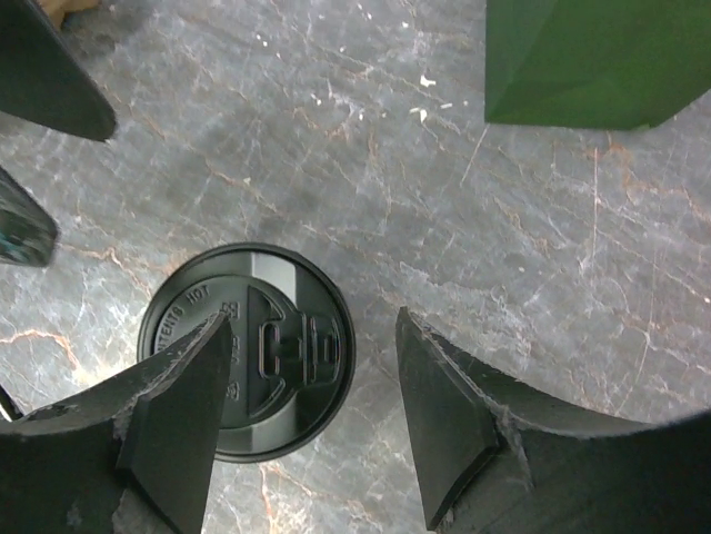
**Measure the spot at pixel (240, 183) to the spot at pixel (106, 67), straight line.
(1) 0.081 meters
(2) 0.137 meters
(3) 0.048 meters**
2

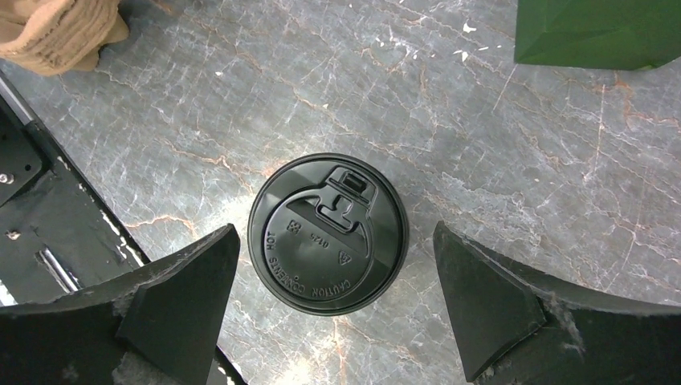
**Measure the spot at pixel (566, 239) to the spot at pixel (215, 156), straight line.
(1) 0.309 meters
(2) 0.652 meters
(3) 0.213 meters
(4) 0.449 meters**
1

